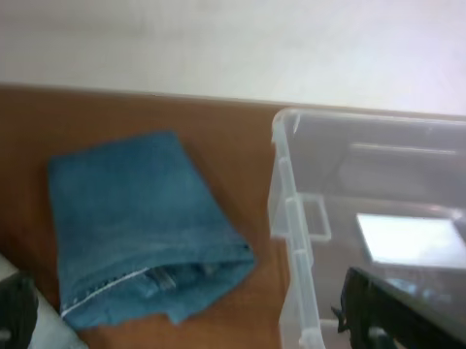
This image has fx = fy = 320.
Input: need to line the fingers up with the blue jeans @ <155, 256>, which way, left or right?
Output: left
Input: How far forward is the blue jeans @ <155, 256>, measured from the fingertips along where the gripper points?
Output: ~17.3 centimeters
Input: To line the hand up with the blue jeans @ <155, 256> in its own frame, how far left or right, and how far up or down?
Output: left by 3.6 centimeters and down by 13.7 centimeters
